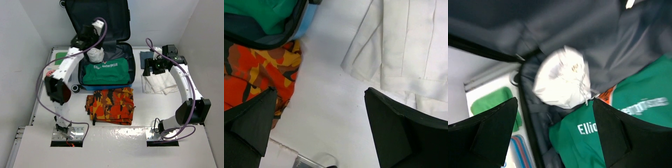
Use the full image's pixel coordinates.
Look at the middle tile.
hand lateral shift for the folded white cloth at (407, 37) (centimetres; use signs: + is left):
-14
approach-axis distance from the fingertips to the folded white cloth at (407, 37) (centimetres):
14
